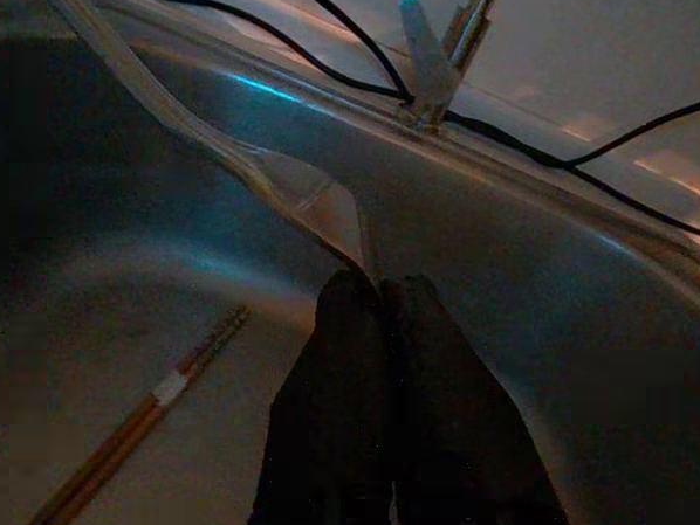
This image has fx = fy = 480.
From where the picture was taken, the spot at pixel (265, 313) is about 35.7 centimeters away.
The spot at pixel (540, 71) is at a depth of 34.1 centimeters.
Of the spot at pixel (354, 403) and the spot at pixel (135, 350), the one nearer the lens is the spot at pixel (354, 403).
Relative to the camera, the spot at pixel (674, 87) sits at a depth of 33.7 centimeters.
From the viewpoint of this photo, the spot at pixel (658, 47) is 32.5 centimeters away.
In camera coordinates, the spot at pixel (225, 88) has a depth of 30.1 centimeters.
